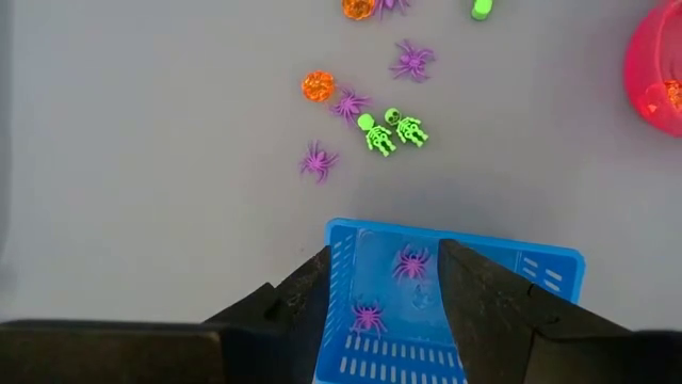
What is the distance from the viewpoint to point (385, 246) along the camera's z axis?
10.48 inches

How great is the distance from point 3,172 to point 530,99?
0.442 metres

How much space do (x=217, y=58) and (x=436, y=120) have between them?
17.6 cm

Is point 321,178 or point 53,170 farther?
point 53,170

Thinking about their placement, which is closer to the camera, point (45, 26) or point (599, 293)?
point (599, 293)

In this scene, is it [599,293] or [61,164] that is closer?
[599,293]

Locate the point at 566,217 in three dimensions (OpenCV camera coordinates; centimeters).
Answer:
(16.2, 1.6, 24.9)

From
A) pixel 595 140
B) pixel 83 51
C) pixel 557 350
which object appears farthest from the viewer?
pixel 83 51

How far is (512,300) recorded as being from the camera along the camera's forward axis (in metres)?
0.066

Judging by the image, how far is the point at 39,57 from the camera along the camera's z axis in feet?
0.947

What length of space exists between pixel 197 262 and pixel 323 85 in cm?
17.9

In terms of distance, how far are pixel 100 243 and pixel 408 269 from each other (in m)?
0.266

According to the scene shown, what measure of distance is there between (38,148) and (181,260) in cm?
16.0

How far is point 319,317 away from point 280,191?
0.200m

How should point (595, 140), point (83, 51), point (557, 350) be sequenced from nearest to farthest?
point (557, 350) < point (595, 140) < point (83, 51)

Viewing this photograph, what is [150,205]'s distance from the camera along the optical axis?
0.952 ft

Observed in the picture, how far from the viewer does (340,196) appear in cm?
26.9

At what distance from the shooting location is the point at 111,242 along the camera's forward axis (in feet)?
0.980

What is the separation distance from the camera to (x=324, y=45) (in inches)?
10.16

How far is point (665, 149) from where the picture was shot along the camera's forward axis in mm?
236

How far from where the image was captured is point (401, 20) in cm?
24.9

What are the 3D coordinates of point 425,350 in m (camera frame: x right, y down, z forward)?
(0.062, 0.118, 0.263)

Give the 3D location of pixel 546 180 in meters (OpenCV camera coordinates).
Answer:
(0.146, -0.011, 0.248)
